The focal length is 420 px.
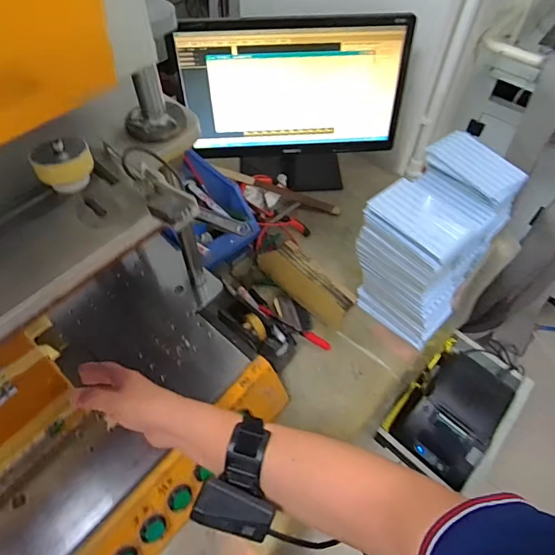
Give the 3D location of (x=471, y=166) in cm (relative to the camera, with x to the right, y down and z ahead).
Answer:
(31.3, -18.2, 66.3)

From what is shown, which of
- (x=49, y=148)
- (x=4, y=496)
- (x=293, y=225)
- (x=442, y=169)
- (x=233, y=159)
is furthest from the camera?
(x=233, y=159)

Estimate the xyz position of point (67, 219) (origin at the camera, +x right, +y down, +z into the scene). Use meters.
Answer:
(-0.186, -0.053, 0.377)

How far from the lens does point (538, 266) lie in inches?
47.48

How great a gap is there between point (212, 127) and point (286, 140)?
15.6cm

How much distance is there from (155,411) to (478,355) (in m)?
0.72

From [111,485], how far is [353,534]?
1.074 ft

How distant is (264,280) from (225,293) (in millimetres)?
76

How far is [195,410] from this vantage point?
1.458 ft

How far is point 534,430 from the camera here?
1380mm

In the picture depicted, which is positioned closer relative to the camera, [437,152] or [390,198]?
[390,198]

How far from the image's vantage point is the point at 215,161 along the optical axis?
3.242 ft

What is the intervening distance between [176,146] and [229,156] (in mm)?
524

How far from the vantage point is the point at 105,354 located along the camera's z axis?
2.146 feet

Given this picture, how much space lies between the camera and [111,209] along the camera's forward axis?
38.3cm

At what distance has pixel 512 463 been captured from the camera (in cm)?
148.2

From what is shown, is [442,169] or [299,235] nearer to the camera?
[442,169]

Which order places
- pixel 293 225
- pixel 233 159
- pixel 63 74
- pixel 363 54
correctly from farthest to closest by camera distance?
pixel 233 159 > pixel 293 225 > pixel 363 54 > pixel 63 74

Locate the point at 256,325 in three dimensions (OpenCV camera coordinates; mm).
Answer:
(-33, 73, 694)

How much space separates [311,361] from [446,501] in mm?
375

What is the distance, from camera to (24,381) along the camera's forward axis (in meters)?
0.53

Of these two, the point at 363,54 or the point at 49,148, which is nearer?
the point at 49,148

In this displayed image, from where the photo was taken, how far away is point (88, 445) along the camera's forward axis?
58.1 cm
